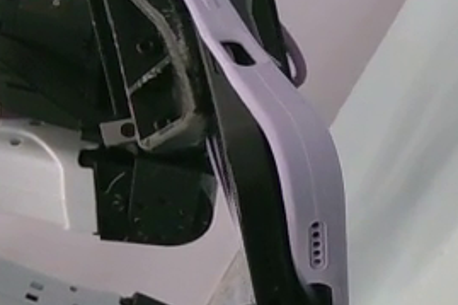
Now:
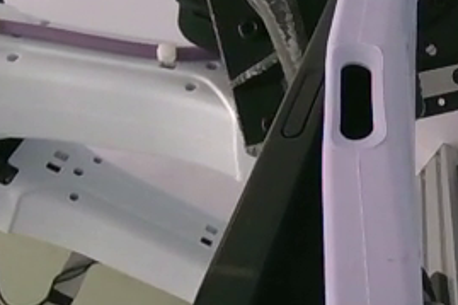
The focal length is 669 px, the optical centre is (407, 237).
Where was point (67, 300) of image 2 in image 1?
out of view
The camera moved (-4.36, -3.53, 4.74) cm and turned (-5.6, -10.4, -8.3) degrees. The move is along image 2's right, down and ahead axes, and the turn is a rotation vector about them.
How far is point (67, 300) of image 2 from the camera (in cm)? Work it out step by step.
In image 1: out of view, so can't triangulate
Depth by eye ~ 82.7 cm
